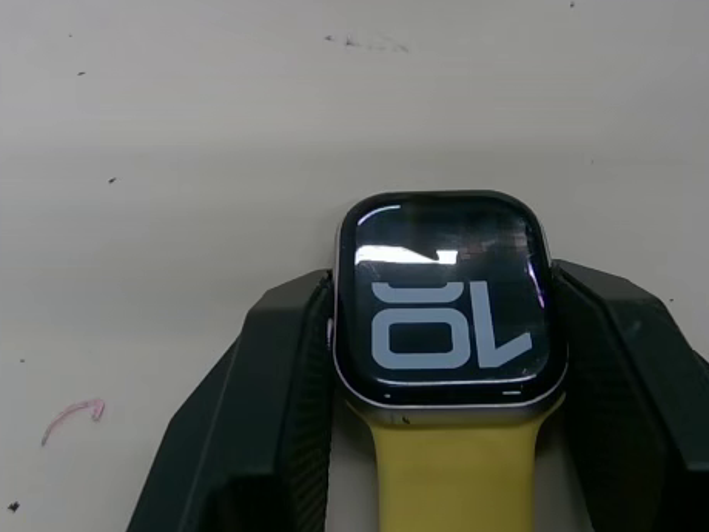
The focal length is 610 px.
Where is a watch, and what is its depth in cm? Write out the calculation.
Position in the image: (449, 343)
Edges: (346, 393), (563, 393)
Apparent size = 563 - 346 = 217 px
Physical size ≈ 3.0 cm
Depth = focal length · physical size / apparent size = 610 · 3.0 / 217 = 8.4 cm
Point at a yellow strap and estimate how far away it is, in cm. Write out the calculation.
Position in the image: (455, 484)
Edges: (381, 514), (532, 506)
Apparent size = √((532 - 381)² + (514 - 506)²) = 151 px
Physical size ≈ 2.0 cm
Depth = focal length · physical size / apparent size = 610 · 2.0 / 151 = 8.1 cm
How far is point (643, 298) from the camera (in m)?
0.08
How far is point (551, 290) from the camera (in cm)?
9.4
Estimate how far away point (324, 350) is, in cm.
8.8
